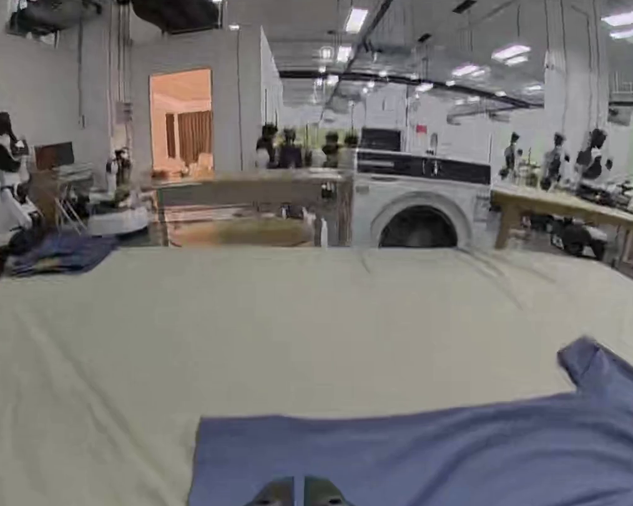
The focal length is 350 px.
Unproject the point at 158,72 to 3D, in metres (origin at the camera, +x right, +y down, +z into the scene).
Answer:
(-2.685, -3.332, 5.501)

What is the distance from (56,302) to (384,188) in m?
1.16

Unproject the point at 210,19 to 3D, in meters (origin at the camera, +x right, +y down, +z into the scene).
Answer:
(-1.661, -4.025, 5.101)

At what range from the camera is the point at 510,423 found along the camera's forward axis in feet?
1.05

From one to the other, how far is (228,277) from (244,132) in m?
5.75

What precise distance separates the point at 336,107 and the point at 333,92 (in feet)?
1.14

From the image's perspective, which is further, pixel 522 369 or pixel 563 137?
pixel 563 137

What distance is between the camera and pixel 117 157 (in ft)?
10.64

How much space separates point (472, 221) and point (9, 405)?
1.56 metres

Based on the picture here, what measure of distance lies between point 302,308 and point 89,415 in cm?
37.8

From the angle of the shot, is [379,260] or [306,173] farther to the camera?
[306,173]

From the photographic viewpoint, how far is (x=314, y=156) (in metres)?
2.76

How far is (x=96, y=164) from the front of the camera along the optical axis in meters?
5.10

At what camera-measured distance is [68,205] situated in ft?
11.92

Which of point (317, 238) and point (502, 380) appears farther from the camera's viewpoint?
point (317, 238)

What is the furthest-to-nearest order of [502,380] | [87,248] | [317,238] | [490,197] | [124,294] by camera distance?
[317,238] → [490,197] → [87,248] → [124,294] → [502,380]

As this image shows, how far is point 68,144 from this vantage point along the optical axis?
4.46 metres

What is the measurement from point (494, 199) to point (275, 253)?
1028 millimetres

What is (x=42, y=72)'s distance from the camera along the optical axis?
402.1 cm

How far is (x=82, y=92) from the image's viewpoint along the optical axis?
4.74 metres

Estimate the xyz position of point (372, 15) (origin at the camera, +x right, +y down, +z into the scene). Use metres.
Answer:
(1.160, -4.825, 6.208)

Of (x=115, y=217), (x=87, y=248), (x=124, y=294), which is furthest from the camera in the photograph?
(x=115, y=217)

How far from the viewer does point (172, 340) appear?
18.44 inches
